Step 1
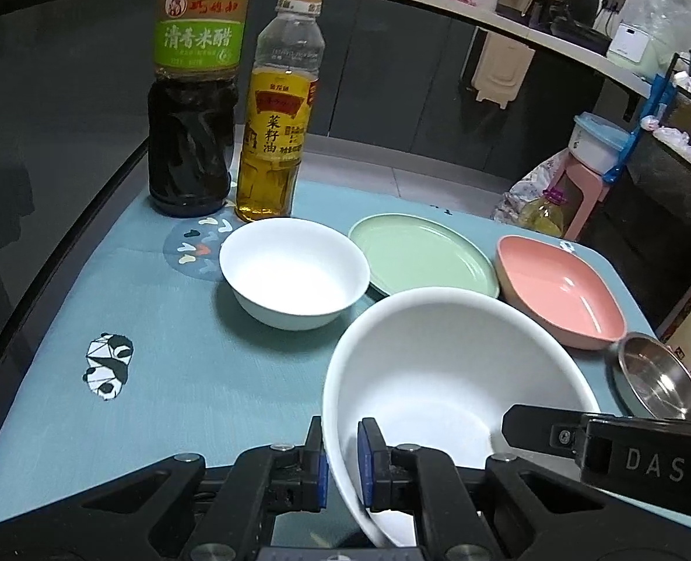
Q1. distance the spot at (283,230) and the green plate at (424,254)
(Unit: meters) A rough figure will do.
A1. 0.14 metres

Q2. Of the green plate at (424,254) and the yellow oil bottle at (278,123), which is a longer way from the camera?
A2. the green plate

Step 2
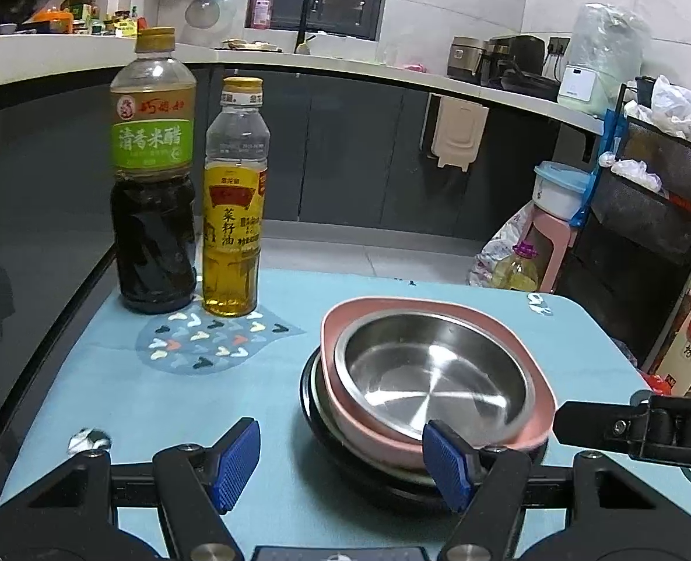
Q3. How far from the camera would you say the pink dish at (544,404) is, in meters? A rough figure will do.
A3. 0.23 metres

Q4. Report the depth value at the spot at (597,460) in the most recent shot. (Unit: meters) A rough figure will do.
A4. 0.08 metres

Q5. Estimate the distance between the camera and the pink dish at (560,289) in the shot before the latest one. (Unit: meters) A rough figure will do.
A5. 0.43 metres

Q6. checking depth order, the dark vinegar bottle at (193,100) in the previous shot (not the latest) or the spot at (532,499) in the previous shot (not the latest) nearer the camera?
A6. the spot at (532,499) in the previous shot (not the latest)

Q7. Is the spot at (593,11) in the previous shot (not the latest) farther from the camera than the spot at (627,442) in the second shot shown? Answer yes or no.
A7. yes

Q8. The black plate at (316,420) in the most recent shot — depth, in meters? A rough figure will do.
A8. 0.23 metres

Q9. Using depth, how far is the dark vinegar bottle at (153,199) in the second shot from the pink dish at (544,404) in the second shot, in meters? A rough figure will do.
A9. 0.33 metres

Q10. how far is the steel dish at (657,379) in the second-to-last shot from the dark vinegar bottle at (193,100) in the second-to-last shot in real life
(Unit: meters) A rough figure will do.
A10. 0.50 metres

